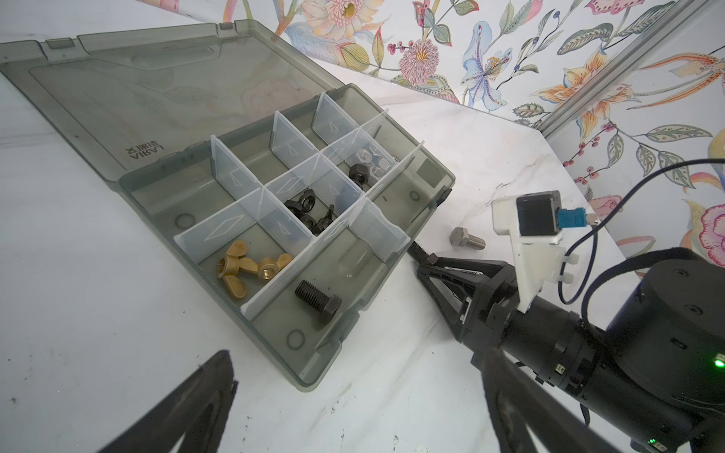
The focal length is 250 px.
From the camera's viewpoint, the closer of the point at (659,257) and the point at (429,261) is the point at (659,257).
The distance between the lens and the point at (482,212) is 414 millimetres.
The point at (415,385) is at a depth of 241 millimetres.
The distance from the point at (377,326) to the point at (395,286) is 48 millimetres.
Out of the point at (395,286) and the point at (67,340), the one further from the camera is the point at (395,286).
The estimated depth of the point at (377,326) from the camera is 255 millimetres.
